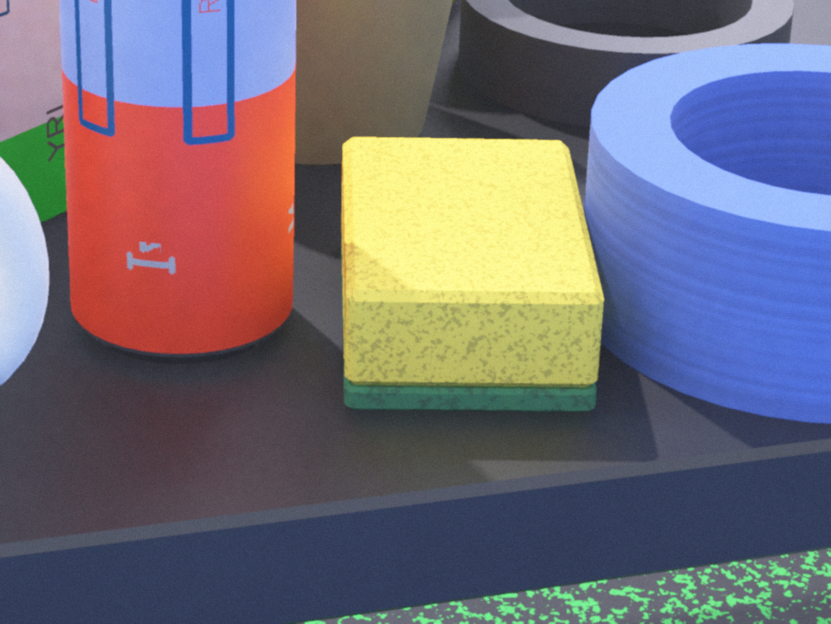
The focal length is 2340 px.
dist the sponge at 467,277 to pixel 761,560? Reply in plain English.
I get 1.194 m.
Quick sanity check: the sponge at 467,277 more than 0.9 m out from the camera?
No
how far is pixel 34,130 from pixel 687,319 in real life
Reply in plain English.
Estimated: 0.177 m.
From the camera, how far is pixel 435,262? Reply in plain English.
Around 0.530 m.
Pixel 34,130 is it farther from camera than pixel 737,231?
Yes
the depth at pixel 448,516? Reply in plain English.
Looks like 0.503 m.
